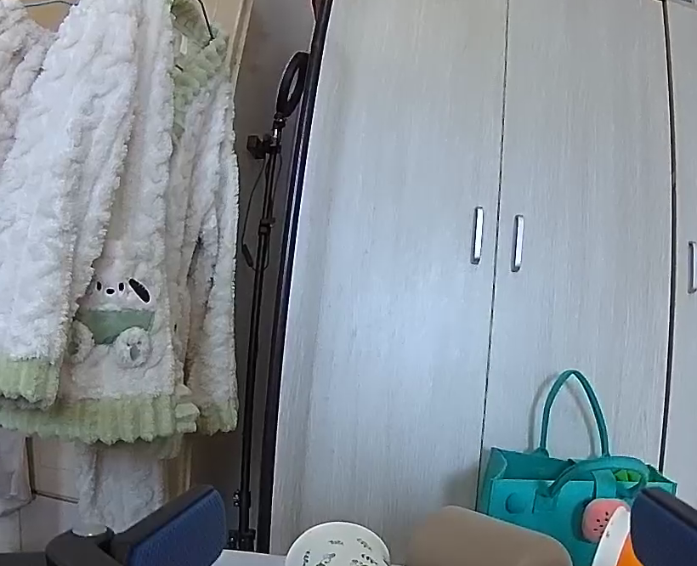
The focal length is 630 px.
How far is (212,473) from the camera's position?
3.771 ft

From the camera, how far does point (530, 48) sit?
113.2 centimetres

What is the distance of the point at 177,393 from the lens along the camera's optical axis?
2.552ft

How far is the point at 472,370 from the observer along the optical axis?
41.14 inches

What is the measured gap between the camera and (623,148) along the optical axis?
3.644ft

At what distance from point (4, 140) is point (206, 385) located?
1.605 ft

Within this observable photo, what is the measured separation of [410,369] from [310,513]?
296 millimetres

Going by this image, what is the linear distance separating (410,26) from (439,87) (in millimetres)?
137

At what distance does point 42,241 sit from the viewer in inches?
23.97

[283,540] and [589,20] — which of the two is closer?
[283,540]

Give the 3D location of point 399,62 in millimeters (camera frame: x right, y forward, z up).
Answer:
(85, 1118, 408)

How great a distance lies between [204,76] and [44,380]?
0.557 m

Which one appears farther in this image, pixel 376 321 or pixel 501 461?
pixel 376 321

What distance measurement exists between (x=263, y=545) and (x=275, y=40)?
1.072 meters

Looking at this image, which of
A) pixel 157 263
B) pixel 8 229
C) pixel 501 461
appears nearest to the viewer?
pixel 8 229

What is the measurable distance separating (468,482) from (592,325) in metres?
0.352

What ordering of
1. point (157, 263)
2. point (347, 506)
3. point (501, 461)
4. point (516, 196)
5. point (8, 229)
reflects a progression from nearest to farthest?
point (8, 229) < point (157, 263) < point (501, 461) < point (347, 506) < point (516, 196)

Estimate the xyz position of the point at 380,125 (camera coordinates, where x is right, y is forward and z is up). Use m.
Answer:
(0.052, 1.101, 0.280)

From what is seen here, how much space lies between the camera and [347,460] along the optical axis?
3.347 ft

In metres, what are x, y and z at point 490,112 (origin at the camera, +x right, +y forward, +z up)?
(0.252, 1.111, 0.315)

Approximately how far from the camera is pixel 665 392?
1.047 metres

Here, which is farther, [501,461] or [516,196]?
[516,196]

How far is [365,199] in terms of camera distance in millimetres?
1082
